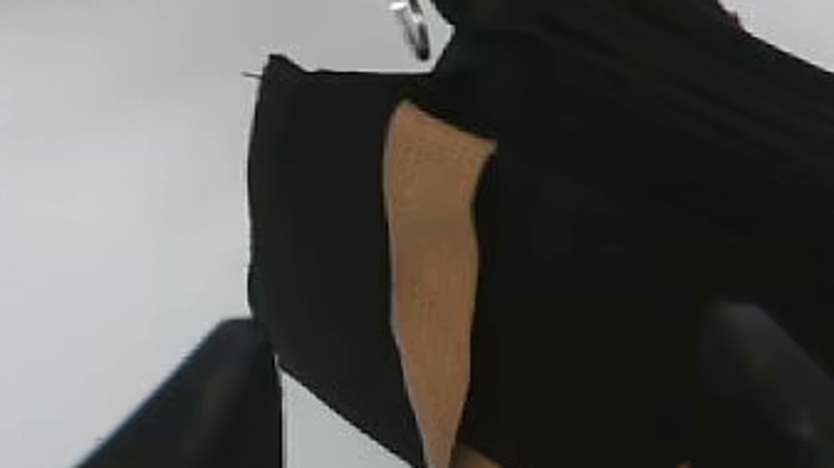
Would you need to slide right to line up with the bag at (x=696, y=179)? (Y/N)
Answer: Y.
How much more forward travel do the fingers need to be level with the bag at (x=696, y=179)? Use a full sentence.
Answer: The bag at (x=696, y=179) lies ahead of the gripper tips, along the gripper axis, by 15.8 cm.
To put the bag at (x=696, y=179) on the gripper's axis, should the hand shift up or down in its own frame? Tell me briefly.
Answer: Move down.
